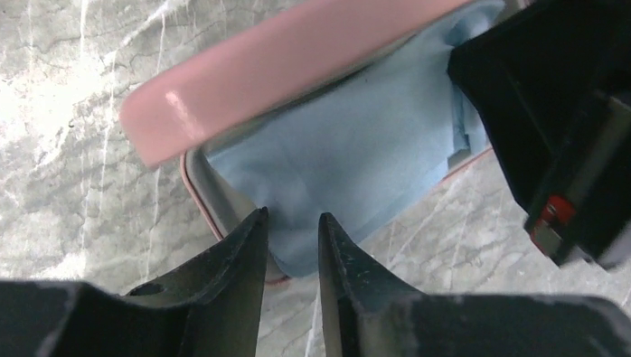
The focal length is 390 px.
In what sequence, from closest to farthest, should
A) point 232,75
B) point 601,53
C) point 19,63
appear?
1. point 232,75
2. point 601,53
3. point 19,63

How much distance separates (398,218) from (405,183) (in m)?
0.027

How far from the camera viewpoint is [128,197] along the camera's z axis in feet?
0.476

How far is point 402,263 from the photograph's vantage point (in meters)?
0.195

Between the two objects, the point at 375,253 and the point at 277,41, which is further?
the point at 375,253

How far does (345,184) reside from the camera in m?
0.160

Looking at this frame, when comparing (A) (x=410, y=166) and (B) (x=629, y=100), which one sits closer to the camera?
(B) (x=629, y=100)

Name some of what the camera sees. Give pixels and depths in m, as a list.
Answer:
- open pink case (198, 189): 0.153 m
- light-blue cloth (361, 152): 0.159 m

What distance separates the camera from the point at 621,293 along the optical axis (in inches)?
10.33

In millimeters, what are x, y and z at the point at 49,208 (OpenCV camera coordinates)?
(-95, 11, 137)

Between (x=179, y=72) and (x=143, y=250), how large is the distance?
0.104 meters

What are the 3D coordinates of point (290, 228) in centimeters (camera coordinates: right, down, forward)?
(-1.0, 2.0, 15.7)

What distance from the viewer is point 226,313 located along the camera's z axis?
0.078m

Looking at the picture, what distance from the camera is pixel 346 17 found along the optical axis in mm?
74

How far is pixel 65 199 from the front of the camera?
0.452 feet

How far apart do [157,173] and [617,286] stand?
0.958 feet

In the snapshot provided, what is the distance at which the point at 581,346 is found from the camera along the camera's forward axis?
32 millimetres

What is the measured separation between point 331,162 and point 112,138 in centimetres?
8.2
